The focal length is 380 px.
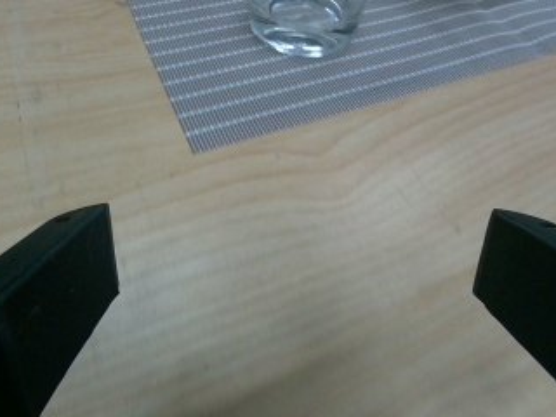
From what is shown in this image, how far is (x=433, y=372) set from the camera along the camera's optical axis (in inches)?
5.09

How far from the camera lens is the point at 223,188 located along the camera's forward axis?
6.40 inches

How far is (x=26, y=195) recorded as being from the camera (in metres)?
0.153

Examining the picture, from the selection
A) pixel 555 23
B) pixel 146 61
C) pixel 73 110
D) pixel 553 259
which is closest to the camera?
pixel 553 259

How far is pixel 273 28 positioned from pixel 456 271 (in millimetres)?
163

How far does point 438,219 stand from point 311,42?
124 millimetres

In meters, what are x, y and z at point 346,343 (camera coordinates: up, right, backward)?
(-0.047, 0.024, -0.132)

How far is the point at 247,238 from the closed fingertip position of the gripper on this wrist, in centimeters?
4.1

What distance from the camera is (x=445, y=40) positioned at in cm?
23.2

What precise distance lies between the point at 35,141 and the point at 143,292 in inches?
3.70

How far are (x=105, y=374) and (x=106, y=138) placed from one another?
0.342ft

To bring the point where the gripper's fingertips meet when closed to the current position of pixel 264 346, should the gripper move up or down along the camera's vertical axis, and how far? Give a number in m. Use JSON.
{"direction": "down", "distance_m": 0.040}

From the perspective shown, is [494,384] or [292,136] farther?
[292,136]

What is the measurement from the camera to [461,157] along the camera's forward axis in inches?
7.18

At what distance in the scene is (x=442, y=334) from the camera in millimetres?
137

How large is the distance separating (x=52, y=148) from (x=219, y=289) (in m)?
0.103

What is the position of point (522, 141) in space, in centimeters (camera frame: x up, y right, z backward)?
(3.3, 12.1, -19.1)

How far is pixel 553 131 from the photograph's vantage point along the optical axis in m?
0.197

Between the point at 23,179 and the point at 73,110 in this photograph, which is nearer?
the point at 23,179

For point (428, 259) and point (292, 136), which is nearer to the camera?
point (428, 259)

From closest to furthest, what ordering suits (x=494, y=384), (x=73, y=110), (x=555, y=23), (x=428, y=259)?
(x=494, y=384) < (x=428, y=259) < (x=73, y=110) < (x=555, y=23)

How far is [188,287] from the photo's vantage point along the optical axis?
0.453 feet

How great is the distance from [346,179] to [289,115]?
0.150 ft

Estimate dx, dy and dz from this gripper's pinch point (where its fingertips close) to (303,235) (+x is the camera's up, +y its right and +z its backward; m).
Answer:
(-0.003, 0.006, -0.039)

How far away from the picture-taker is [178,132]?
177mm

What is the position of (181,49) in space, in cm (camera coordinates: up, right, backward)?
(9.0, -5.5, -21.0)

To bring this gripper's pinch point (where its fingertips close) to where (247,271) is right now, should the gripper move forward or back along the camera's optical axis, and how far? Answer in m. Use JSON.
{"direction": "forward", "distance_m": 0.029}
